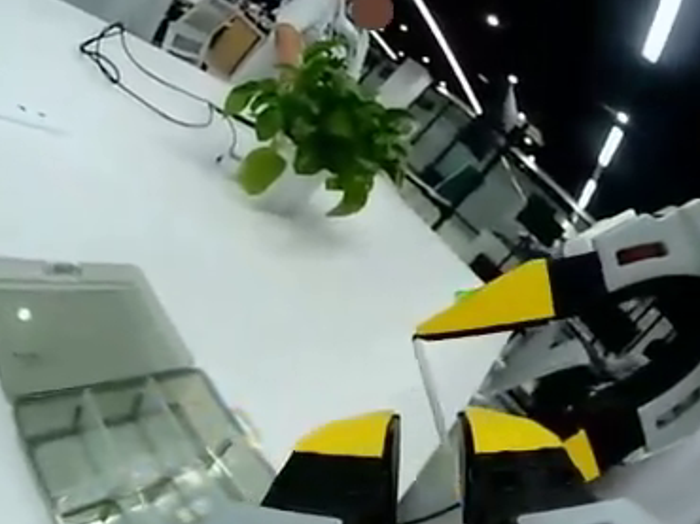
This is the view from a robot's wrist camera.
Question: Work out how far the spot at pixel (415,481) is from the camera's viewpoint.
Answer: That's 0.410 m.

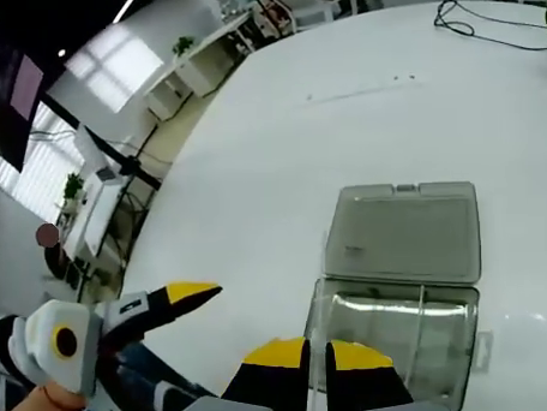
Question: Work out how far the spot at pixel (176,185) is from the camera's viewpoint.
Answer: That's 0.673 m.

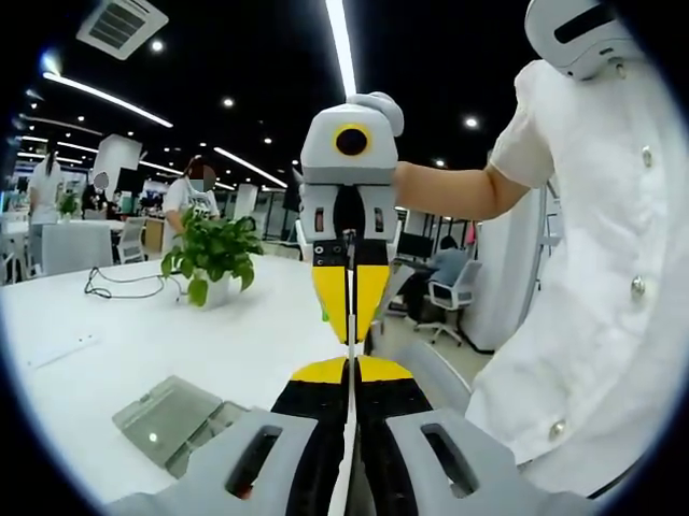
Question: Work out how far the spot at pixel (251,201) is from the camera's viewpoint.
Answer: That's 5.047 m.

